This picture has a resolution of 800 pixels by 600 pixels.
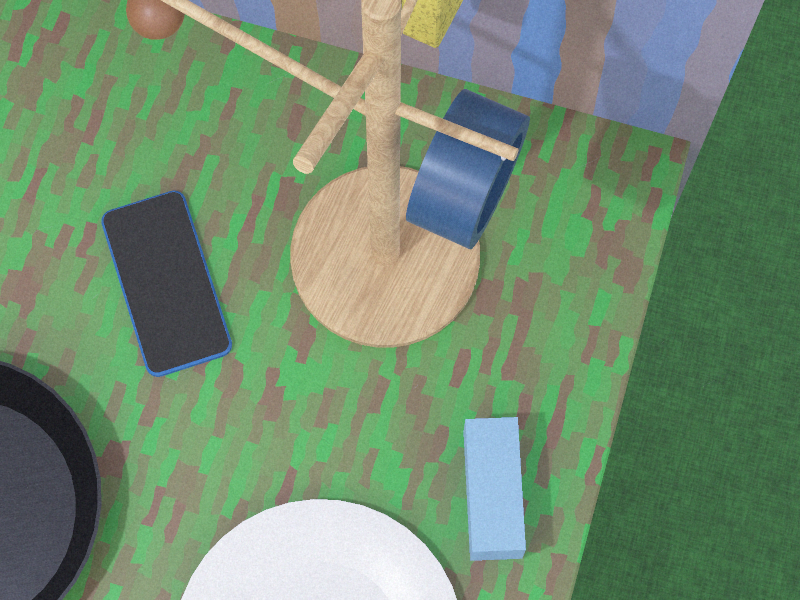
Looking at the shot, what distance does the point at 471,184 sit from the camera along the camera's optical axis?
1.204m

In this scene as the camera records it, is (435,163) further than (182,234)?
No

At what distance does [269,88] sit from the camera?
1565mm

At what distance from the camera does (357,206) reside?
1.519 metres

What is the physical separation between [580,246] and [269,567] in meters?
0.372

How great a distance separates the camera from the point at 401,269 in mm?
1502

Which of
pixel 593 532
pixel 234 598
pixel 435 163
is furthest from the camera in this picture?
pixel 593 532

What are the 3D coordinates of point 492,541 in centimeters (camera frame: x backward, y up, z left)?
(-140.6, -18.7, -7.2)

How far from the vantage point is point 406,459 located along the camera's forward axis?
1.469 meters

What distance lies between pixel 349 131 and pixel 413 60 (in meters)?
0.082

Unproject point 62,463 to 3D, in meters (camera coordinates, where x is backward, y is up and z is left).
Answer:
(-1.464, -0.132, 0.272)

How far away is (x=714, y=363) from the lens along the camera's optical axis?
2.399 meters

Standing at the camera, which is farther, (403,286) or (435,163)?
(403,286)

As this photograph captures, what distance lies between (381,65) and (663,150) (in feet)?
1.619

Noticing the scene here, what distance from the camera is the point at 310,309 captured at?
1.495 meters

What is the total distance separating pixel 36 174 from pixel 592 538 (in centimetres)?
104.9

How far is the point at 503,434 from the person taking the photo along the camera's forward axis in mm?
1432

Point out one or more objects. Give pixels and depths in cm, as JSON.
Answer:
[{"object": "phone", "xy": [166, 283], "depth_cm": 150.4}]
